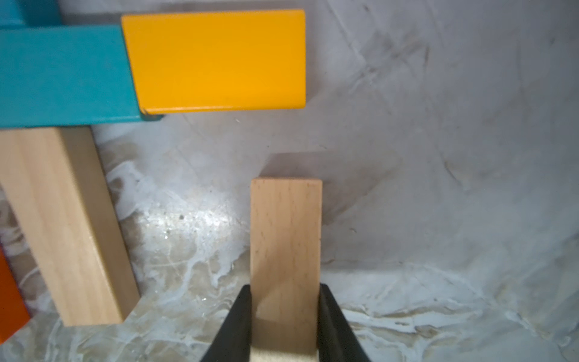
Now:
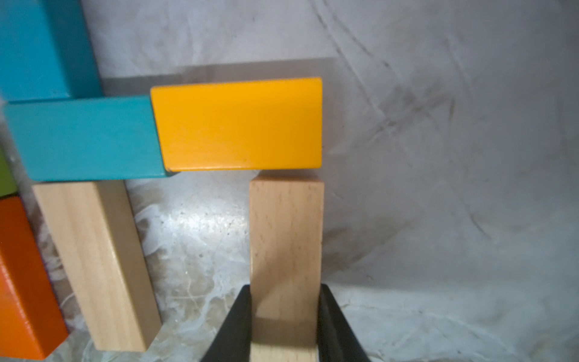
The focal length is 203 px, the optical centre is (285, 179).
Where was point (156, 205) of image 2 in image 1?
[131, 162]
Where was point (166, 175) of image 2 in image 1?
[141, 118]
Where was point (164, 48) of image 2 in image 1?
out of view
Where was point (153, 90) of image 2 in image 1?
[124, 18]
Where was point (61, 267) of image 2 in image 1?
[19, 238]
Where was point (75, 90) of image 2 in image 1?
[31, 18]
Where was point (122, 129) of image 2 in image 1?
[89, 64]
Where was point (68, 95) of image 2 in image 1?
[21, 22]
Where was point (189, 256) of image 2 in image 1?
[169, 218]
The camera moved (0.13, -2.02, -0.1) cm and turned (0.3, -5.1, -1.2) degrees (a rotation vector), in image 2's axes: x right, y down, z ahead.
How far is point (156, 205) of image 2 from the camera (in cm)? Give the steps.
Same point in image 1: (131, 162)
Lens distortion: small
Without the rotation = (131, 162) rotated by (-0.3, 5.1, 1.2) degrees = (158, 161)
Parallax in y = 161 − 205 = -44 px
Pixels from centre = 161 − 179 = -18 px
Depth = (focal length × move down − pixels from centre × move ahead) / parallax = (203 × (-2.02) − (-18) × (-0.1)) / (-44) = (-410.06 − 1.8) / (-44) = -411.86 / (-44) = 9.4 cm
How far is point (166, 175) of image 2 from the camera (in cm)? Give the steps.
Same point in image 1: (141, 118)
Lens distortion: small
Without the rotation = (141, 118) rotated by (-0.3, 5.1, 1.2) degrees = (168, 120)
Parallax in y = 120 − 175 = -55 px
Pixels from centre = 120 − 179 = -59 px
Depth = (focal length × move down − pixels from centre × move ahead) / parallax = (203 × (-2.02) − (-59) × (-0.1)) / (-55) = (-410.06 − 5.9) / (-55) = -415.96 / (-55) = 7.6 cm
